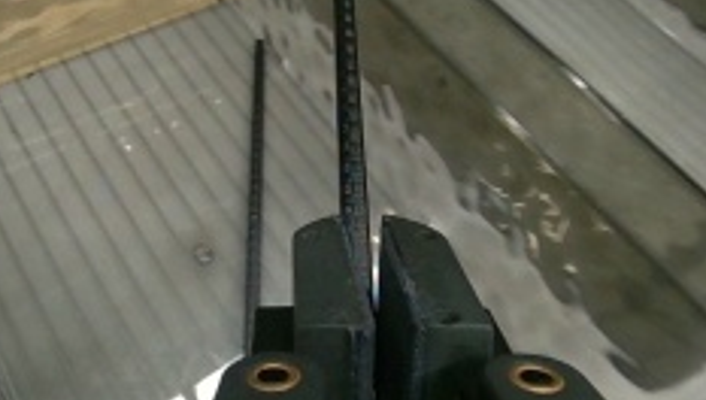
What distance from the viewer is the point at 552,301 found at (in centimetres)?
20.4

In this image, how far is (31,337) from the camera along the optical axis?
21.0 centimetres

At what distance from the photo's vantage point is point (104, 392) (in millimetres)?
203

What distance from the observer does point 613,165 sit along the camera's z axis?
0.663 feet

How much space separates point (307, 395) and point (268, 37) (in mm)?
243

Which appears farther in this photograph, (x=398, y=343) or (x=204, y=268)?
(x=204, y=268)

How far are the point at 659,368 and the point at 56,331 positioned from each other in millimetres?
207

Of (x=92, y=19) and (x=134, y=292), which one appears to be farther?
(x=92, y=19)

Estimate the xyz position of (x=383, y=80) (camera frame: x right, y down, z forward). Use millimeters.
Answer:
(10, -41, 230)

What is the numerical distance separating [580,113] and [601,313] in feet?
0.197

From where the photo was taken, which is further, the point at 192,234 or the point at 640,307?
the point at 192,234

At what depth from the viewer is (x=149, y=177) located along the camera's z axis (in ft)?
0.818

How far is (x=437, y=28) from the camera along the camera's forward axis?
0.238 meters

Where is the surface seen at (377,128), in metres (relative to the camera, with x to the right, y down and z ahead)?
(0.008, -0.026, 0.245)

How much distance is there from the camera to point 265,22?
29.0 cm

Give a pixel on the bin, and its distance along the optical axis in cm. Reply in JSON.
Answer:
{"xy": [119, 19], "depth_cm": 28.4}

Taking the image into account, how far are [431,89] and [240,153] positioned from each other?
0.087m

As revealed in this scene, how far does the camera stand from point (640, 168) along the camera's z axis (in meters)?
0.194
